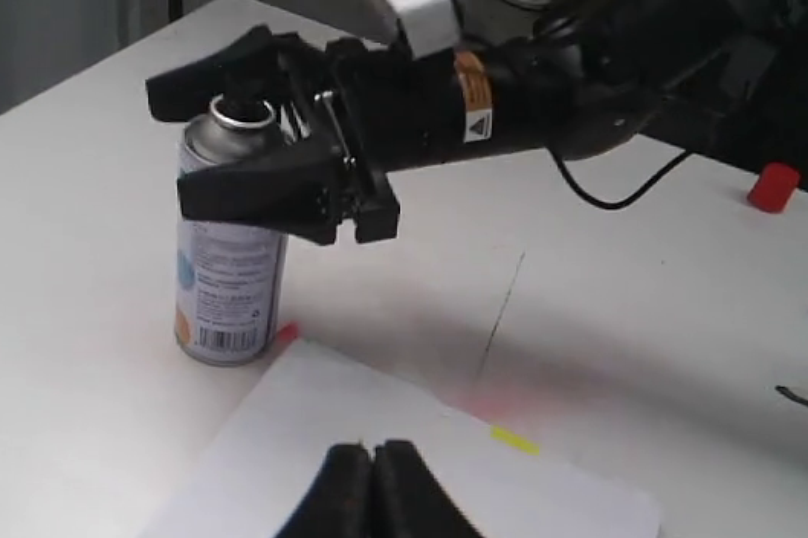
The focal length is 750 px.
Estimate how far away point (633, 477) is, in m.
0.443
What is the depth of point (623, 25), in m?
0.346
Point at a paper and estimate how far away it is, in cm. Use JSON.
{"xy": [491, 515], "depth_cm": 40.0}
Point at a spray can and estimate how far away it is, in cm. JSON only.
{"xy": [232, 286], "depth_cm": 39.7}
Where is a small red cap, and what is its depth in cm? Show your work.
Pixel: (773, 184)
Endpoints: (758, 177), (790, 197)
Span in pixels = √((790 − 758)² + (197 − 177)²) = 38 px
Real span ≈ 3.5 cm
Distance from the camera = focal length × real span ÷ span in pixels = 750 × 3.5 ÷ 38 = 69.1 cm
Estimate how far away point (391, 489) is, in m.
0.099
